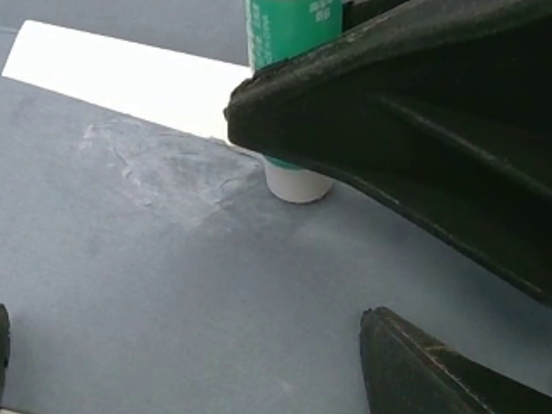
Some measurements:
When point column 279, row 63 and point column 185, row 60 are compared by camera distance, the farther is point column 185, row 60.
The range from the camera to point column 50, row 324 is 14.9 cm.
The distance of point column 427, row 80 from point column 279, row 63 is about 3.1 cm.
Looking through the camera, point column 72, row 335 is about 14.8 cm away.
From the look of it, point column 255, row 21 is 13.0 cm from the camera.
The camera is separated from point column 427, row 80 by 11.6 cm.
